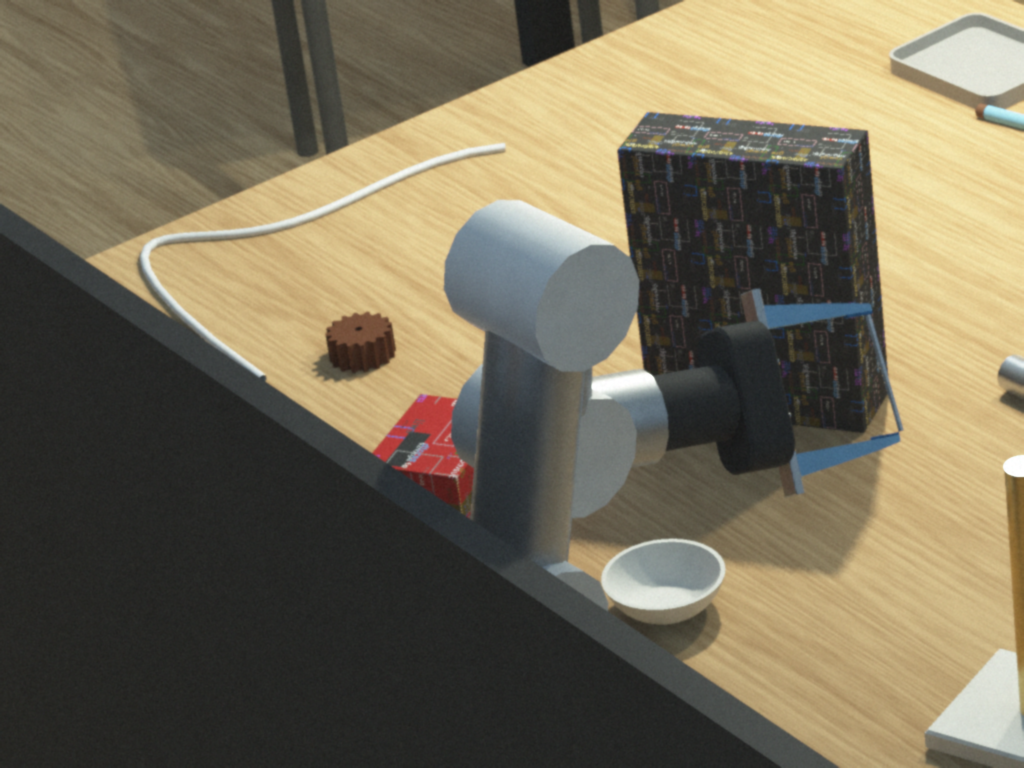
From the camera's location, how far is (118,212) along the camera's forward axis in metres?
4.669

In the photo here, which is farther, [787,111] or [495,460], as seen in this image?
[787,111]

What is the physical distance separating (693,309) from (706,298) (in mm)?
15

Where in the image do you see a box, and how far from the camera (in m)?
(763, 234), 2.611 m

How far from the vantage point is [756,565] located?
2.541 m

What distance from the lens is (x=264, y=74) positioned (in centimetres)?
495.5

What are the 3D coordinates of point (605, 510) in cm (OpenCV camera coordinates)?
(6.5, 8.8, 262.2)

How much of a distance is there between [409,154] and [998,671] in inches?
36.20

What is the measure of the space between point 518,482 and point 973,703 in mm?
369

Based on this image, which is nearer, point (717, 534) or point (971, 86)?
point (717, 534)

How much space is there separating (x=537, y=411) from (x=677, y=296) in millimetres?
532

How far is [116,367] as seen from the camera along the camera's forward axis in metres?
2.325

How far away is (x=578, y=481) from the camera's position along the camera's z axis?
224.2 centimetres

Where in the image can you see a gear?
[360, 342]

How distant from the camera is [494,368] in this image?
84.82 inches

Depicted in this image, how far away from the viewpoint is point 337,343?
2820 millimetres

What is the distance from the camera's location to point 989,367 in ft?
8.932

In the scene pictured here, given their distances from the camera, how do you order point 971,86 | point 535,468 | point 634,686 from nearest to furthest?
point 634,686 < point 535,468 < point 971,86

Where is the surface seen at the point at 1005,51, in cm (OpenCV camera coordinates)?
(41.3, -27.8, 314.4)
